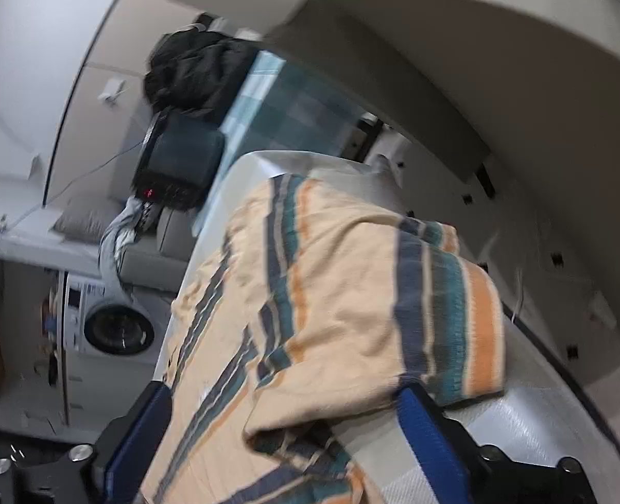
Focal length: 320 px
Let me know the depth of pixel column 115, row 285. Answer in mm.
1560 mm

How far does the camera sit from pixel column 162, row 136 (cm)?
80.6 cm

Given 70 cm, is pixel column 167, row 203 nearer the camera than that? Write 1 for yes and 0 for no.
0

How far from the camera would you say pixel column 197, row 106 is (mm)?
1046 mm

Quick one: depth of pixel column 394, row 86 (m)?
0.357 m

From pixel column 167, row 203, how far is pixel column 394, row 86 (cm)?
74.7 cm

